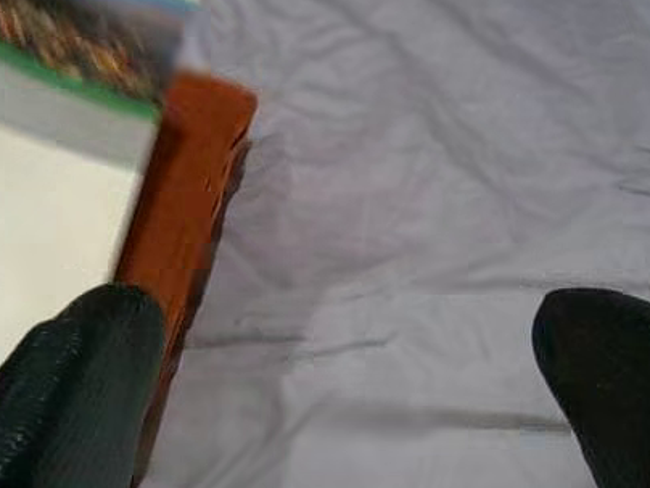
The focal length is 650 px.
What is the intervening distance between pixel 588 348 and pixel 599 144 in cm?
53.2

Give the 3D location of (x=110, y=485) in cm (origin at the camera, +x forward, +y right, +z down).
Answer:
(7.6, -2.6, 2.9)

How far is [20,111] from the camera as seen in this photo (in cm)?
26.5

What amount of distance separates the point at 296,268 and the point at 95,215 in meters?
0.191

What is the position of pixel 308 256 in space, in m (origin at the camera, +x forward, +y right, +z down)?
(0.454, -0.012, 0.010)

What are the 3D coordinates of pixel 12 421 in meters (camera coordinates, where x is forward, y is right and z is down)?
(0.062, -0.031, 0.017)

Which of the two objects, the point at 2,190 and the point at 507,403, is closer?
the point at 2,190

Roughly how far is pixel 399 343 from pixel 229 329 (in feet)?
0.318

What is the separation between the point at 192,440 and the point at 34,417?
0.256 meters

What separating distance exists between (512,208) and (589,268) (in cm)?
10.8

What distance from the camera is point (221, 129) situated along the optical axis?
1.539 feet

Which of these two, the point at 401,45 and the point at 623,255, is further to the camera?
the point at 401,45

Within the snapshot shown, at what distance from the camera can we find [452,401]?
0.322 metres

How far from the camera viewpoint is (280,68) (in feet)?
2.192

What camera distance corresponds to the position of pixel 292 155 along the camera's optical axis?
556mm

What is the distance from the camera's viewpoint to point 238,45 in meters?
0.701

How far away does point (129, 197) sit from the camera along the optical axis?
280mm

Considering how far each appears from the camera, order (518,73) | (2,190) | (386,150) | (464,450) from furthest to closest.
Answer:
(518,73)
(386,150)
(464,450)
(2,190)

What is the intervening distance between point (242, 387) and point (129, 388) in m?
0.251

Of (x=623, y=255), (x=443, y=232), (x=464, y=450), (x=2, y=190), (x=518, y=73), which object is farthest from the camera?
(x=518, y=73)

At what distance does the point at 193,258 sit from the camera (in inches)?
13.72

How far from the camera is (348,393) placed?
1.068 feet

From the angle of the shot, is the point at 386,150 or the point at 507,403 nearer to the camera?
the point at 507,403
